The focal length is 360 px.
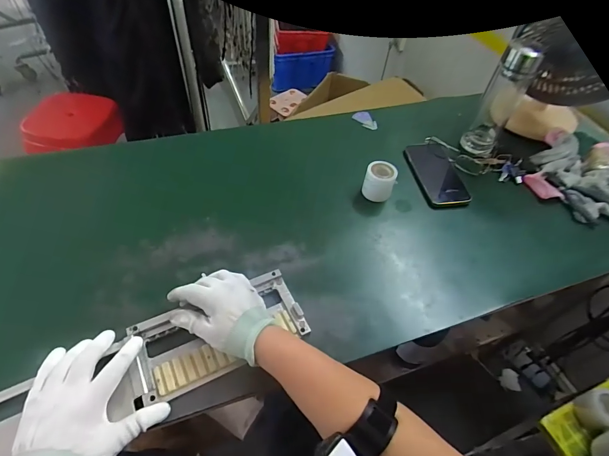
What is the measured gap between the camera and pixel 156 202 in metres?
0.680

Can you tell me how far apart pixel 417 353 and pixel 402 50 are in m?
1.410

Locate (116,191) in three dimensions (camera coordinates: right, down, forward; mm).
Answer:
(-343, -66, 650)

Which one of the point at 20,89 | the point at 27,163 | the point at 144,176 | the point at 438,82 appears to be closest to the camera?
the point at 27,163

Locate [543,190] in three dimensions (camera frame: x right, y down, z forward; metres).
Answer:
(0.429, -0.068, 0.639)

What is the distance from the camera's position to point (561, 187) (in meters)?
0.654

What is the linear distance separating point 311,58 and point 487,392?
1.954m

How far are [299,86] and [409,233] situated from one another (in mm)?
1927

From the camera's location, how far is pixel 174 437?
0.664 meters

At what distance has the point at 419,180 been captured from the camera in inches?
25.77

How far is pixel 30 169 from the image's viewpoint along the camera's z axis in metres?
0.579

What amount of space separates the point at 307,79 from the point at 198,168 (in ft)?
5.750

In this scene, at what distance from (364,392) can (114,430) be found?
9.97 inches

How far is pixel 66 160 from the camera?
0.618 m

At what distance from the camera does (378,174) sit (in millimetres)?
597

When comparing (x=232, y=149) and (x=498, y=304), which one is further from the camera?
(x=232, y=149)

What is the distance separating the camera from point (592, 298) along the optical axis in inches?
31.11

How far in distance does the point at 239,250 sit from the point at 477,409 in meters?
1.153

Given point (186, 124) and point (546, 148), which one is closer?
point (546, 148)

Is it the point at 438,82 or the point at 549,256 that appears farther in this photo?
the point at 438,82

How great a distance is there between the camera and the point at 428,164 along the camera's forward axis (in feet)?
2.229

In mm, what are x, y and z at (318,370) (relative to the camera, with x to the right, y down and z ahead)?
(15, 152, 378)

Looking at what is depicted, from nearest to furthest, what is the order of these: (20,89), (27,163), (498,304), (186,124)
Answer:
(498,304)
(27,163)
(186,124)
(20,89)
